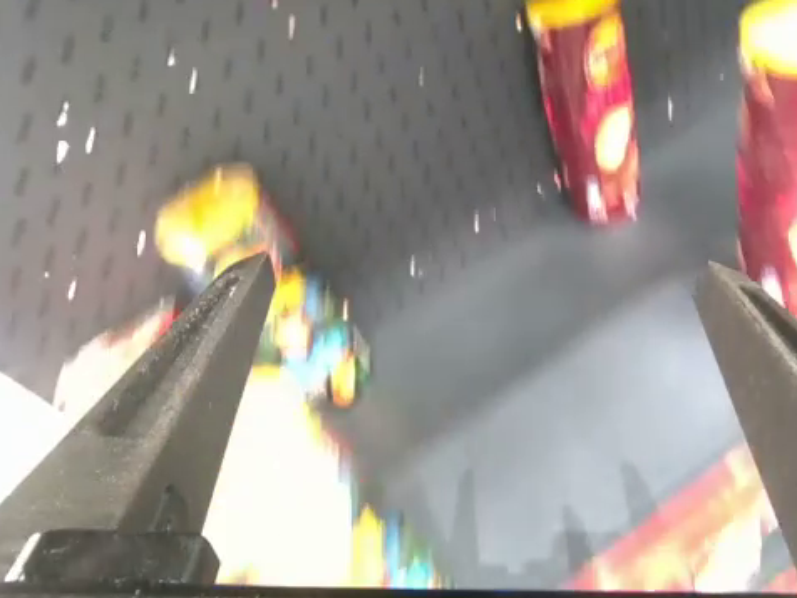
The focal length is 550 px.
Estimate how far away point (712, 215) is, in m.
0.493
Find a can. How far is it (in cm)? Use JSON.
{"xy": [576, 25], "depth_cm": 39.5}
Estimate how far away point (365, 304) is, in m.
0.508
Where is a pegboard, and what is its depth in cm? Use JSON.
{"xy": [81, 101], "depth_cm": 33.2}
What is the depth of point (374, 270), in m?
0.495
